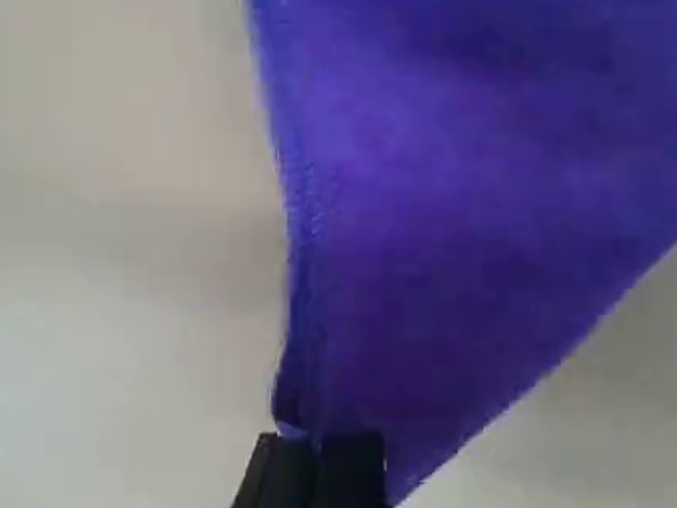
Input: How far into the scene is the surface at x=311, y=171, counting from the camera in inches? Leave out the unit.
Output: 9.2
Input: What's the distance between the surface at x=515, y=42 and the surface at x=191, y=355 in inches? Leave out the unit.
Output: 8.4
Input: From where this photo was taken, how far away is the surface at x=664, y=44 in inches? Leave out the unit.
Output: 7.2
